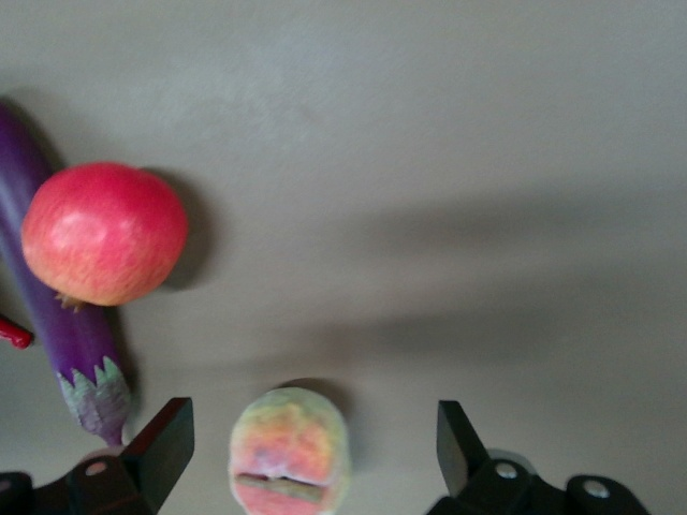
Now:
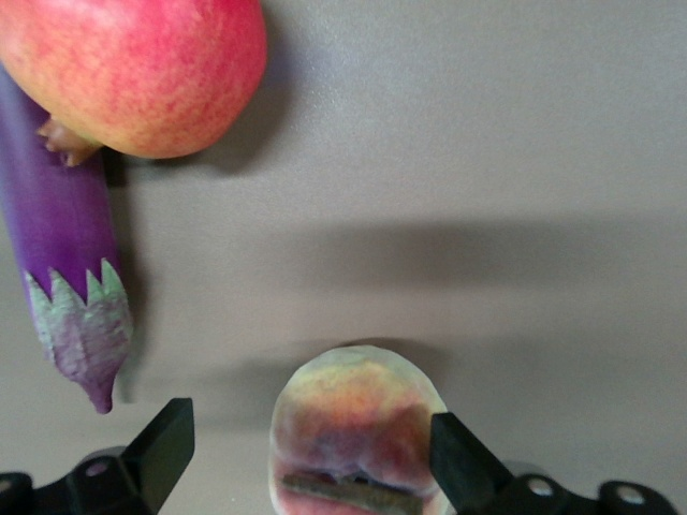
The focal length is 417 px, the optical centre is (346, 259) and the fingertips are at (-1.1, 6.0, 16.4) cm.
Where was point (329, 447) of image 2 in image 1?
[262, 459]
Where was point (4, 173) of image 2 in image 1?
[38, 314]
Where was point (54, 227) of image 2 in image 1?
[71, 342]
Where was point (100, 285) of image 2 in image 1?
[104, 373]
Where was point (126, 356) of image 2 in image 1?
[128, 413]
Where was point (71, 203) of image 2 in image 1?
[80, 326]
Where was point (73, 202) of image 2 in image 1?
[81, 325]
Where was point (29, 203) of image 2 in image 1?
[55, 330]
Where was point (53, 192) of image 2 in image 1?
[68, 322]
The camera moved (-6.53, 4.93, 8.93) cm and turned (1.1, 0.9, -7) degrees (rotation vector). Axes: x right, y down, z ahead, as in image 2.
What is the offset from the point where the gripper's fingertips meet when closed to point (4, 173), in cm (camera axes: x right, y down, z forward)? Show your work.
In image 1: (38, 314)
Lens distortion: small
Without the rotation = (38, 314) rotated by (-1.1, -0.9, 7) degrees = (22, 284)
Shift in y = 284 - 173 = 111 px
Pixels from centre = 284 - 259 = 25 px
Depth = (focal length · move down - pixels from centre · move ahead) / shift = (417 · 4.93 - 25 · 8.93) / 111 = (2055.81 - 223.25) / 111 = 1832.56 / 111 = 16.5 cm
Right of the camera ≈ -13.7 cm
Down from the camera ≈ -3.5 cm
Offset = (right, down, depth) - fingertips = (-13.7, -3.5, 16.5) - (-1.1, 6.0, 16.4) = (-12.6, -9.5, 0.1) cm
Is that point where the fingertips would close? no
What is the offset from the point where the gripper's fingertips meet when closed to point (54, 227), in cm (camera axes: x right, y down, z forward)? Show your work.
In image 1: (71, 342)
Lens distortion: small
Without the rotation = (71, 342) rotated by (-1.1, -0.9, 7) degrees = (52, 316)
Shift in y = 316 - 227 = 89 px
Pixels from centre = 316 - 259 = 57 px
Depth = (focal length · move down - pixels from centre · move ahead) / shift = (417 · 4.93 - 57 · 8.93) / 89 = (2055.81 - 509.01) / 89 = 1546.8 / 89 = 17.4 cm
Right of the camera ≈ -12.4 cm
Down from the camera ≈ -1.3 cm
Offset = (right, down, depth) - fingertips = (-12.4, -1.3, 17.4) - (-1.1, 6.0, 16.4) = (-11.3, -7.3, 1.0) cm
Is that point where the fingertips would close? no
